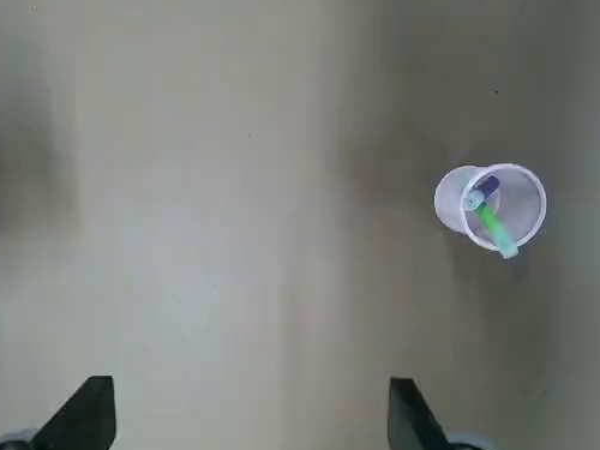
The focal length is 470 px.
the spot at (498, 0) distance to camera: 55.2 cm
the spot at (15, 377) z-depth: 59.2 cm
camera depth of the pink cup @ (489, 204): 55.4 cm
